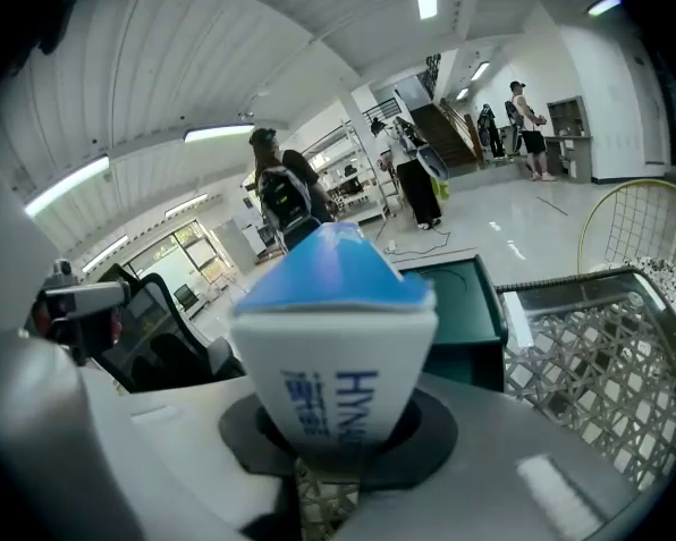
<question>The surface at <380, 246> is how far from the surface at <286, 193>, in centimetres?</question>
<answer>144.6 cm</answer>
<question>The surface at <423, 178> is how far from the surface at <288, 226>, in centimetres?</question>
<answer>157.4 cm</answer>
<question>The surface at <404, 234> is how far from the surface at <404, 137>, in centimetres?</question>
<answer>116.7 cm</answer>
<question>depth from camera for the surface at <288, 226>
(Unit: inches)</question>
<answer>45.2 in</answer>
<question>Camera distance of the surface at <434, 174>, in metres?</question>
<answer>1.485 m</answer>
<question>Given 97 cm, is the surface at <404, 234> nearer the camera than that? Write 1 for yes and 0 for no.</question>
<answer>0</answer>
